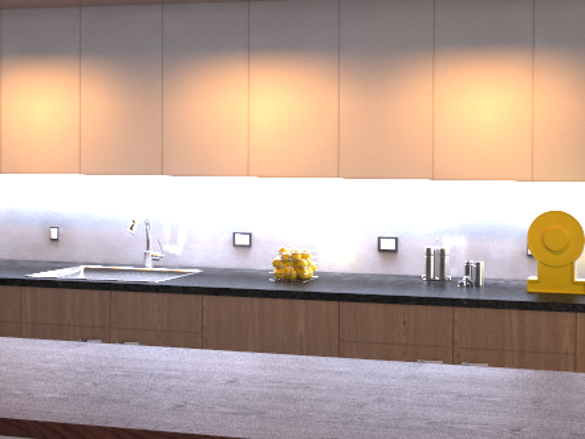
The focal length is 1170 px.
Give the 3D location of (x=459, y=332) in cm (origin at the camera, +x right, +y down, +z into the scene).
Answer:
(73, 49, 511)

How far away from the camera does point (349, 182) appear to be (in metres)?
6.08

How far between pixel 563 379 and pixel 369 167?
224 cm

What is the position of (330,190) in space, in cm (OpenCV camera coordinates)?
(20, -15, 612)

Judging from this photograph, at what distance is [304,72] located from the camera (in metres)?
5.88

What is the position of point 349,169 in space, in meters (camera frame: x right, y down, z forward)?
(0.28, -0.25, 5.82)

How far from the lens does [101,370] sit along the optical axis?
3960 millimetres

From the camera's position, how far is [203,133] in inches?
240

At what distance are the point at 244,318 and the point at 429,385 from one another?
1.91m

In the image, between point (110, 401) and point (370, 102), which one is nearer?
point (110, 401)

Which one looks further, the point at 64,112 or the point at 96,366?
the point at 64,112

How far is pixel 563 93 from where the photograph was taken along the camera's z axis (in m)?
5.42

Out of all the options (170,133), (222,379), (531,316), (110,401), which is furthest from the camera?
(170,133)

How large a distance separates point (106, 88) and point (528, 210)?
2.31 metres

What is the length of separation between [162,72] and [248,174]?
2.36 feet

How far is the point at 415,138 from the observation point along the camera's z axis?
569 cm

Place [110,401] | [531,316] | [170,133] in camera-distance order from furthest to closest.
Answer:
[170,133] → [531,316] → [110,401]

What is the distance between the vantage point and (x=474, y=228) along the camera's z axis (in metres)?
5.86

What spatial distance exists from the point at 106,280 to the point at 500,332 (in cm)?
195

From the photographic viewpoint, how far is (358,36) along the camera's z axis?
576cm

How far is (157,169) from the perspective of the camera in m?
6.20

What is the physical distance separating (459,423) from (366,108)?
9.26 feet

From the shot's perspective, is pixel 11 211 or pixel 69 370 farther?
pixel 11 211
